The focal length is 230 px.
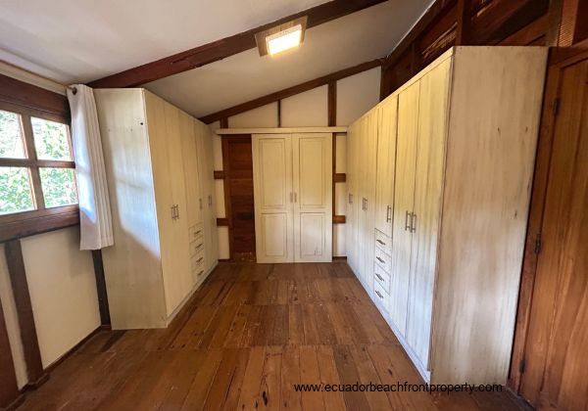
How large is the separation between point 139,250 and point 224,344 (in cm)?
117

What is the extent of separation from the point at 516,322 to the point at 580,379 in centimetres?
34

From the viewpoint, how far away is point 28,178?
163cm

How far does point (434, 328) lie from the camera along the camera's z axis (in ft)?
4.97

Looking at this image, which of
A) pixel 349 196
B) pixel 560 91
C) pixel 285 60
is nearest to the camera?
pixel 560 91

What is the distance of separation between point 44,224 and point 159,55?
155 cm

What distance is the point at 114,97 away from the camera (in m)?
1.97

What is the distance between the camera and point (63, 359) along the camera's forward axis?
1848 millimetres

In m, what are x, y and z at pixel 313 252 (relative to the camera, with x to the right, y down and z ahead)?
(0.32, 0.79, 3.78)

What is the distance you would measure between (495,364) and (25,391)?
3.24 meters

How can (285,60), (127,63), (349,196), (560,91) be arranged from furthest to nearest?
1. (349,196)
2. (285,60)
3. (127,63)
4. (560,91)

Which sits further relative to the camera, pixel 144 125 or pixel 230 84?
pixel 230 84

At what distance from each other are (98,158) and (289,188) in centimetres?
234

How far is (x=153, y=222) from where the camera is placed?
210cm

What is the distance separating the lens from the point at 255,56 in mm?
2221

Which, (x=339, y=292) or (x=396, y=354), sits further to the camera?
(x=339, y=292)

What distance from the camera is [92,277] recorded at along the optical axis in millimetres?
2137

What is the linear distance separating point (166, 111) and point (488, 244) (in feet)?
9.65

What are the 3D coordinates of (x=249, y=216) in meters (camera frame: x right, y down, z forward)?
(-0.75, 0.19, 3.82)

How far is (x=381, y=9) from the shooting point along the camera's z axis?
6.84 ft

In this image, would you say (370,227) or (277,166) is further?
(277,166)

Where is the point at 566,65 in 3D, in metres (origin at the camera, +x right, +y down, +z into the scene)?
(1.44, -0.74, 1.20)

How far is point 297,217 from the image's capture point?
3.72 meters
